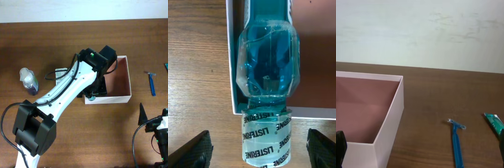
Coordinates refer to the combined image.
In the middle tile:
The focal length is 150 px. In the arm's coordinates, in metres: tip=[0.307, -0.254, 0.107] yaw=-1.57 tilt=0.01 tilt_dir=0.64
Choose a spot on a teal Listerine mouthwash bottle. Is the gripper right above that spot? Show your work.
Teal Listerine mouthwash bottle: at (268, 65)
Going straight down, the gripper lands at: (259, 137)
Error right in the picture ≈ 0.004 m
Error up in the picture ≈ 0.045 m
Picture right, in the arm's axes = (cos(yaw), sin(yaw)) = (cos(-1.57), sin(-1.57)) = (0.001, -1.000)
Picture up, in the arm's axes = (-sin(yaw), cos(yaw)) = (1.000, 0.001)
Move = error right × picture right + error up × picture up = 0.004 × (0.001, -1.000) + 0.045 × (1.000, 0.001) = (0.045, -0.004) m
Goal = tip + move = (0.307, -0.254) + (0.045, -0.004) = (0.352, -0.258) m
Length of the move = √(0.045² + (-0.004)²) = 0.045 m
Lined up (within 0.02 m)? 0.045 ≥ 0.02, so no
